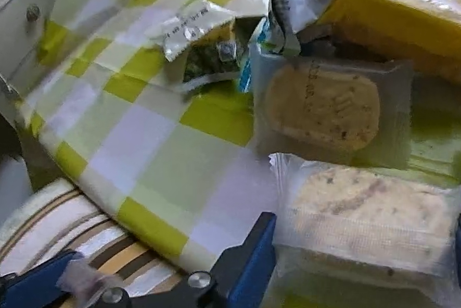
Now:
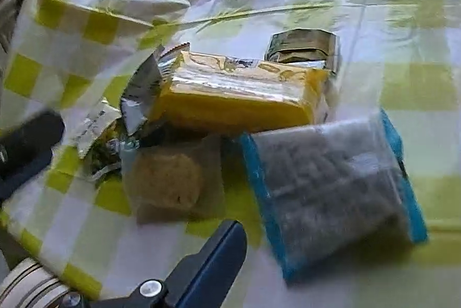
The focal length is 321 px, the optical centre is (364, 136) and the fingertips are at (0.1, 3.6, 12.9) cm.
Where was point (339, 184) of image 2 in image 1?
out of view
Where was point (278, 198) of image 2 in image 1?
out of view
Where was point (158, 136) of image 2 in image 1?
[320, 47]
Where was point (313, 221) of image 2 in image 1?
out of view
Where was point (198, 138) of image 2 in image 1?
[379, 61]
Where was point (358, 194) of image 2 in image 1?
out of view
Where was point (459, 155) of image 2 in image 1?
out of view
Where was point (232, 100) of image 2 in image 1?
[449, 25]
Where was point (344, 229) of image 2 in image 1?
out of view
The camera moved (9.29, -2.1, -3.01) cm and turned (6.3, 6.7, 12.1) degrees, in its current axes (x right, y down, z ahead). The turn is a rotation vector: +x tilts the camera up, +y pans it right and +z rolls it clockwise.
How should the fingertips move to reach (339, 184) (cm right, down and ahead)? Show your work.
Match in image 1: out of view, so can't triangulate
Depth by eye ≈ 15.4 cm
Right of the camera = (x - centre x) * depth / focal length = (339 - 364) * 15.4 / 321 = -1.2 cm
Down from the camera = (y - centre y) * depth / focal length = (184 - 136) * 15.4 / 321 = 2.3 cm
From the fingertips = (right, down, depth) - fingertips = (-1.2, 2.3, 15.4) - (0.1, 3.6, 12.9) = (-1.3, -1.3, 2.5) cm
If I closed now, would that point be between the fingertips? no
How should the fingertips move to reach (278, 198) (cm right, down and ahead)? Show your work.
Match in image 1: out of view, so can't triangulate
Depth by eye ≈ 16.2 cm
Right of the camera ≈ -4.5 cm
Down from the camera ≈ 3.2 cm
From the fingertips = (right, down, depth) - fingertips = (-4.5, 3.2, 16.2) - (0.1, 3.6, 12.9) = (-4.6, -0.4, 3.3) cm
If I closed now, would that point be between the fingertips? no
